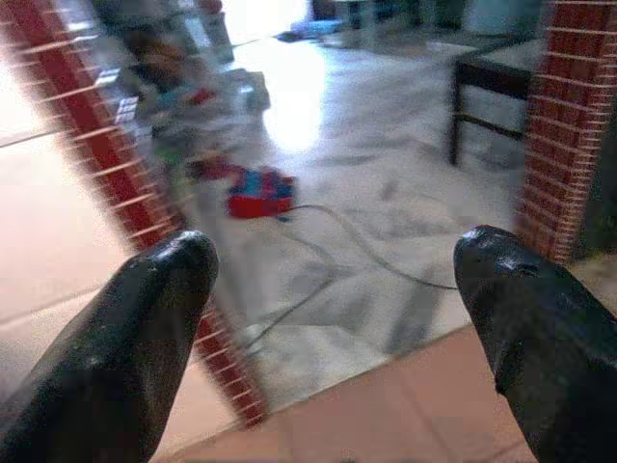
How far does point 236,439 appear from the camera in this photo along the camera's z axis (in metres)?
0.781

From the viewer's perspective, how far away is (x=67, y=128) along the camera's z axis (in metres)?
0.421

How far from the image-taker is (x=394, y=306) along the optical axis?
0.967 metres

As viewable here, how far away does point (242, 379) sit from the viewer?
29.05 inches

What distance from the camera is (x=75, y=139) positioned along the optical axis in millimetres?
428

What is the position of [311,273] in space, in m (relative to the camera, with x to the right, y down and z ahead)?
(0.001, 0.120, 1.106)

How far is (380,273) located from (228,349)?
19.89 inches

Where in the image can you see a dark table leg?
(455, 115)

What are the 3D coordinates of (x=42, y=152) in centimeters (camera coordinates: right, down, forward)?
(-29.2, -8.5, 42.4)

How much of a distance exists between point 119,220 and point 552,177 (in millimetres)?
887

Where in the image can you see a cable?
(371, 255)

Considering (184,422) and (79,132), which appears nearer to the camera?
(79,132)

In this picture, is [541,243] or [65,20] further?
[541,243]

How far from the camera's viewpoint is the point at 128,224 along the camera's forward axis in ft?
1.609

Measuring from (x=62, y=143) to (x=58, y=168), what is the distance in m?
0.030

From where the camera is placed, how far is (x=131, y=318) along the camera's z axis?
0.064 metres

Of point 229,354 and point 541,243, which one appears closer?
point 229,354

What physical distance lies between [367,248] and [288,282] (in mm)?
251

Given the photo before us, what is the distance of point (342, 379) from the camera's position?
847 millimetres
